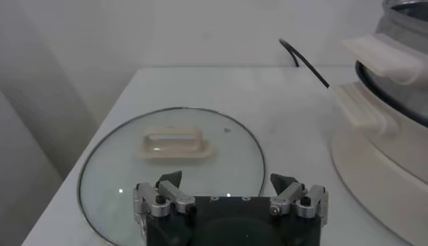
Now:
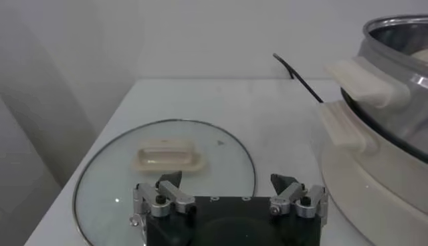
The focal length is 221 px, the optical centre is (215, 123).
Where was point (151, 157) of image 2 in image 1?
[158, 144]
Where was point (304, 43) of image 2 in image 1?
[310, 29]
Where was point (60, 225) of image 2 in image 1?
[65, 214]
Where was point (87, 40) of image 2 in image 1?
[86, 27]
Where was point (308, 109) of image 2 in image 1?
[315, 97]
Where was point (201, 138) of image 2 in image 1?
[207, 126]
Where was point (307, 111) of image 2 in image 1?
[314, 98]
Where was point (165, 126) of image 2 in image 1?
[169, 114]
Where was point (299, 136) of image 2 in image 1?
[308, 123]
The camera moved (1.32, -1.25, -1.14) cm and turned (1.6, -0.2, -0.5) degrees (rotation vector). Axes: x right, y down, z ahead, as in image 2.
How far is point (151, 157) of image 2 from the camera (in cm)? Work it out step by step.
Match in image 1: (158, 144)
Lens distortion: small
Corrected for the turn = (158, 144) rotated by (-1.6, 0.2, 0.5) degrees = (158, 150)
Disparity in x = 158 − 151 = 7 px, too small to triangulate
Depth by eye ≈ 32.5 cm
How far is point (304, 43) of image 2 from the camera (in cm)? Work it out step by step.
Match in image 1: (310, 29)
Lens distortion: small
Corrected for the turn = (310, 29) rotated by (-1.6, 0.2, 0.5) degrees = (311, 37)
Disparity in x = 311 − 304 = 7 px, too small to triangulate
Depth by eye ≈ 57.3 cm
